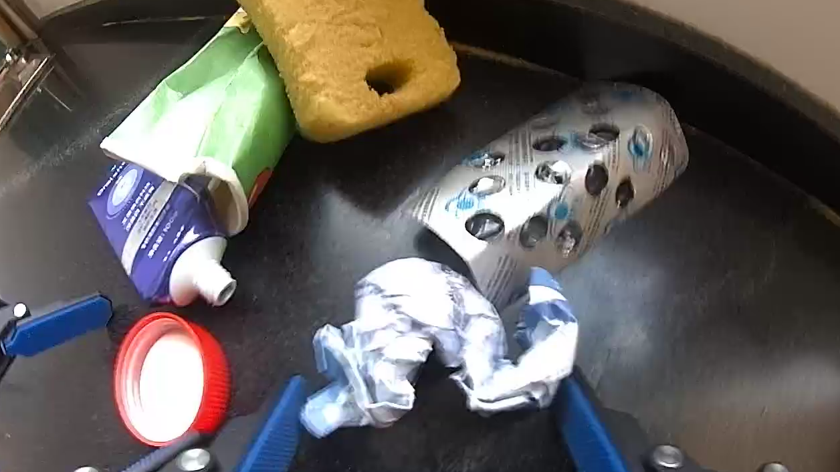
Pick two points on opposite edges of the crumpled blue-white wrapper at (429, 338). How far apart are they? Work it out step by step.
Real size ≈ 7.2 cm
Edge pixels: (314, 354), (573, 319)
Apparent size = √((573 - 314)² + (354 - 319)²) = 261 px
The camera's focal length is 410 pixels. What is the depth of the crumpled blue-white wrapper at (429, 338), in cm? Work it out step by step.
Distance from the camera = focal length · real size / apparent size = 410 · 7.2 / 261 = 11.3 cm
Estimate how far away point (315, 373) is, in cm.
13.4
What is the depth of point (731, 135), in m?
0.138
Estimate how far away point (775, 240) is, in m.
0.126
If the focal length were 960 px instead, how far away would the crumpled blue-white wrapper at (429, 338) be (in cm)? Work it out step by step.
Distance from the camera = focal length · real size / apparent size = 960 · 7.2 / 261 = 26.5 cm
